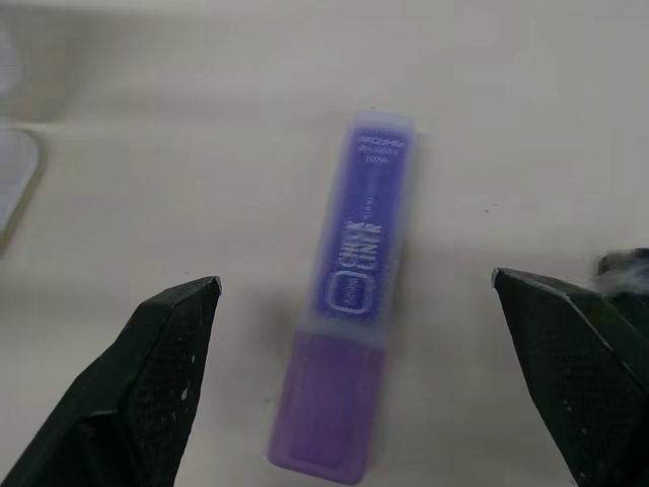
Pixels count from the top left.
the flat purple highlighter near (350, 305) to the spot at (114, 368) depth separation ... 6 cm
